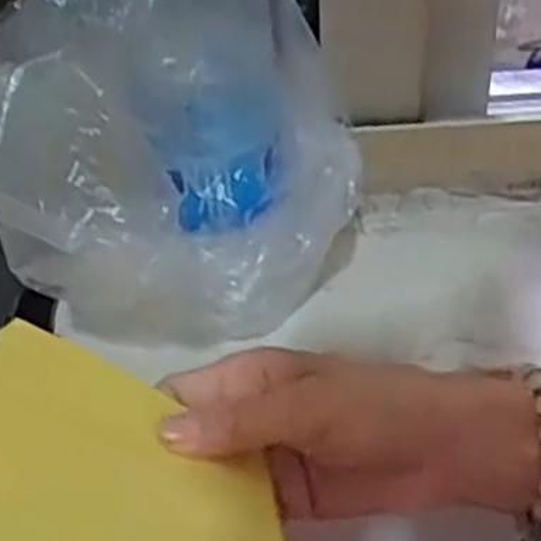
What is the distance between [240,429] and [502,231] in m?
0.217

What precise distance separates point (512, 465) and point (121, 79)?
0.210 m

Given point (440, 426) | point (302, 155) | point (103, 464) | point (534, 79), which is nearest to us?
point (103, 464)

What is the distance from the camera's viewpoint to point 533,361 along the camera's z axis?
17.84 inches

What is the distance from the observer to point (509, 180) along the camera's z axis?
1.645 ft

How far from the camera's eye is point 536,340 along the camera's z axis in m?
0.458

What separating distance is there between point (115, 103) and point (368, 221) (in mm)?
189

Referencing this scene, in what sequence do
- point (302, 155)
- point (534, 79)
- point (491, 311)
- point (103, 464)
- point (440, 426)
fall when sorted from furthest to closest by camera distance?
point (534, 79), point (491, 311), point (302, 155), point (440, 426), point (103, 464)

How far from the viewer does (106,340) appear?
47.0 cm

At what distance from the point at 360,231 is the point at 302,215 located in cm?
10.8

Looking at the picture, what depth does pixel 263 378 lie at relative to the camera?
0.389 metres

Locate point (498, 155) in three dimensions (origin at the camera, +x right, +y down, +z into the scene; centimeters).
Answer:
(11.2, -5.7, 49.2)

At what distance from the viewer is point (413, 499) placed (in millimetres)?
392

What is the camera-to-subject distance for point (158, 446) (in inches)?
14.21

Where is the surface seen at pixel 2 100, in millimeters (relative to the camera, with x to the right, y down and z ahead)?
(-103, -65, 366)

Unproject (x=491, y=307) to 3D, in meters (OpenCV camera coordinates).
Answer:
(0.103, 0.017, 0.471)

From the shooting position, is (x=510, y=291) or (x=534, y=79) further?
(x=534, y=79)

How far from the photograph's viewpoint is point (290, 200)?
1.364 ft

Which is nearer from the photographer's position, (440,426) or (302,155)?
(440,426)

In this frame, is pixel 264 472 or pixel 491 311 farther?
pixel 491 311

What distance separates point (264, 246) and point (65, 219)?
0.095 meters

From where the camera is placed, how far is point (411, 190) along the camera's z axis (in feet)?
1.665

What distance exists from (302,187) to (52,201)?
0.388 feet
